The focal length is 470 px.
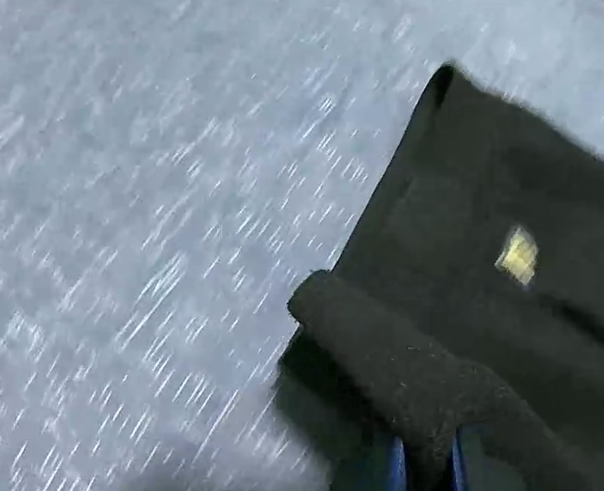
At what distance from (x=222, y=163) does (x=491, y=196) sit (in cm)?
15.6

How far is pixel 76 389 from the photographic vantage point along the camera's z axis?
0.177 metres

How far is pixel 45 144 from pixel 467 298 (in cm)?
24.1

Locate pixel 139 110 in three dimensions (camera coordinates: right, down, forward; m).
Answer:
(-0.099, -0.079, 0.257)

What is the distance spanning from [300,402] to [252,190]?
0.364 feet

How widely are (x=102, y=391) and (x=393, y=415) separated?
0.436ft

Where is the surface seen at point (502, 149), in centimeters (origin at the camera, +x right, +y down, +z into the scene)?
(12.4, -6.4, 27.4)

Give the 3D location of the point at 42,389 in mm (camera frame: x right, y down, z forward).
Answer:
(-115, 55, 172)

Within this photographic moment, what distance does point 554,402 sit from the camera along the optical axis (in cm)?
19.7

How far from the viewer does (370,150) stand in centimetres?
27.8

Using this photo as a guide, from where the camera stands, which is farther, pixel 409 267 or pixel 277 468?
pixel 409 267

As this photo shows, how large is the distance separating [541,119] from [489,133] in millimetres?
59

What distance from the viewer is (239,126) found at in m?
0.267

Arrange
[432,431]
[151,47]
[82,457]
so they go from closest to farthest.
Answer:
[432,431], [82,457], [151,47]

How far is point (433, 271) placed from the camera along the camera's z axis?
0.214 meters

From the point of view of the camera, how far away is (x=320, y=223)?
24.4cm

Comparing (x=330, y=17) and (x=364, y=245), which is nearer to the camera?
(x=364, y=245)

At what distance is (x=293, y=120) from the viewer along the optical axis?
0.913 feet

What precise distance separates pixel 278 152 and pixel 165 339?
122 mm

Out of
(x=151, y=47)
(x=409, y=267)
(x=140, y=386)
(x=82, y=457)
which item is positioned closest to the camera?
(x=82, y=457)

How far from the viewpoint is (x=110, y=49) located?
278mm

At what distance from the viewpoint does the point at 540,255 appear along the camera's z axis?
24.8 cm

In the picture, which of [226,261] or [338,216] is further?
[338,216]
